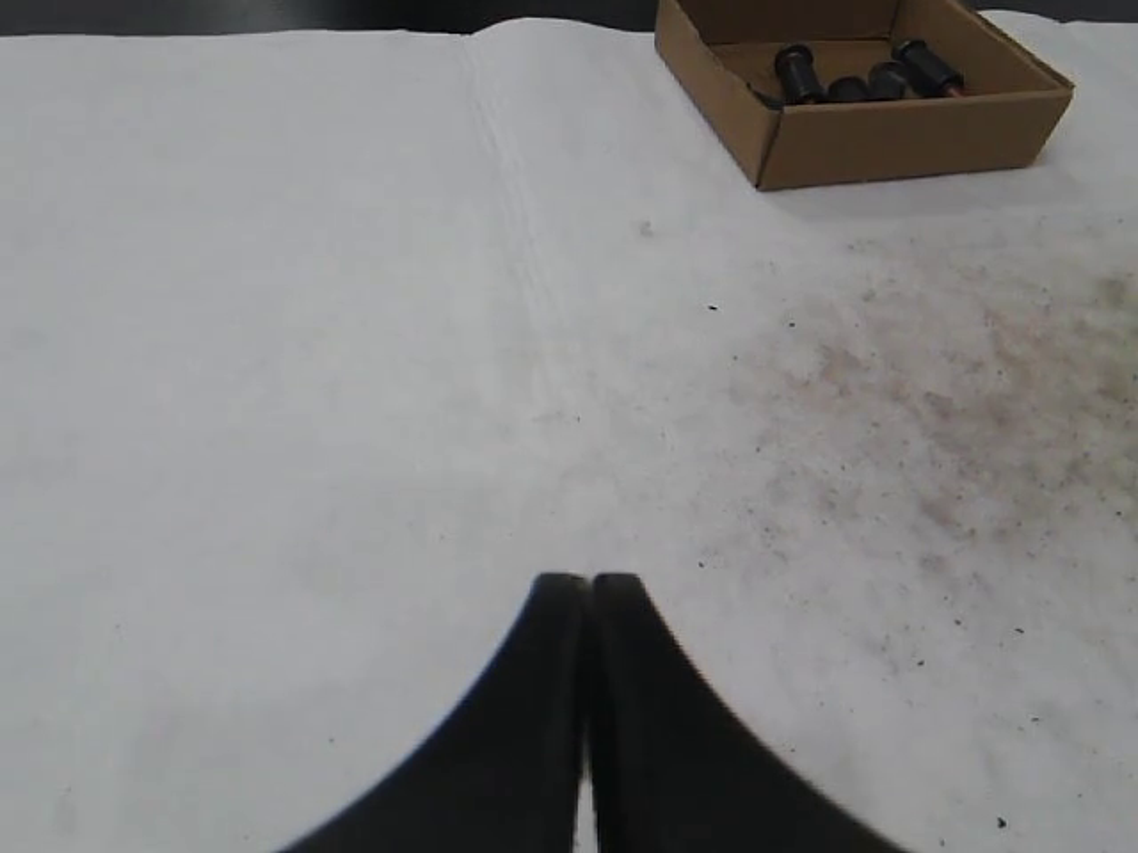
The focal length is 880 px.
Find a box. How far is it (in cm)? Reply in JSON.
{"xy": [889, 150], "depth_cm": 40.5}
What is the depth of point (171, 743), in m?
0.21
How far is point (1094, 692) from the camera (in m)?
0.24
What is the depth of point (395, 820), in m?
0.06
